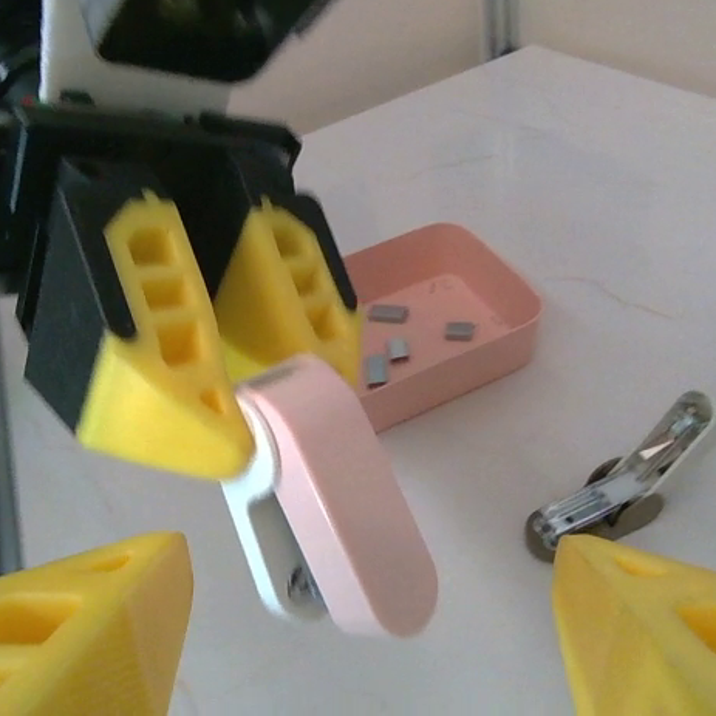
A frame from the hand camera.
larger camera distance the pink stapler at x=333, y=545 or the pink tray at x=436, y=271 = pink tray
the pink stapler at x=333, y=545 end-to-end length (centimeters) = 6.1
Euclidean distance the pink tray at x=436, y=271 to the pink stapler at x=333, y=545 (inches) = 14.2
